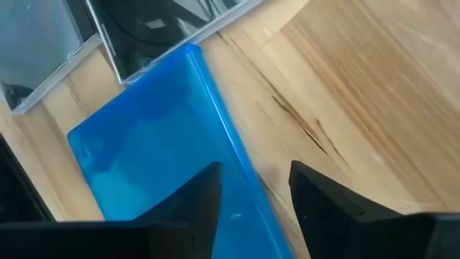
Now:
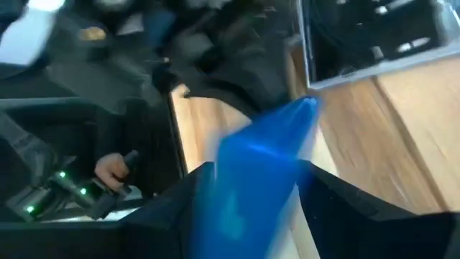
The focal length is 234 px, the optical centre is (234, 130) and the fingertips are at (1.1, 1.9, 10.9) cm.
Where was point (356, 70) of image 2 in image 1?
[153, 59]
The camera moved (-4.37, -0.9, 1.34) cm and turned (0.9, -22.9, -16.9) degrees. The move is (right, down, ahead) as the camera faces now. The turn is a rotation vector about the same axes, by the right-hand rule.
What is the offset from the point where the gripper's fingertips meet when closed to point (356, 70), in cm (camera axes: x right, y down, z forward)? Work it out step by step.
In image 1: (153, 59)
Lens distortion: small
With the camera's turn undone = (153, 59) rotated by (-0.9, 22.9, 16.9) degrees = (271, 59)
Shift in x = 271 - 356 = -85 px
Pixels from centre = 271 - 234 = 37 px
Depth = (focal length * move right - pixels from centre * move ahead) / shift = (234 * (-4.37) - 37 * 1.34) / (-85) = (-1022.58 - 49.58) / (-85) = -1072.16 / (-85) = 12.6 cm
Right of the camera = (x - centre x) * depth / focal length = (356 - 234) * 12.6 / 234 = 6.6 cm
Down from the camera = (y - centre y) * depth / focal length = (70 - 130) * 12.6 / 234 = -3.2 cm
Offset = (right, down, depth) - fingertips = (6.6, -3.2, 12.6) - (1.1, 1.9, 10.9) = (5.5, -5.1, 1.7) cm
Would the fingertips close on that exact spot? no
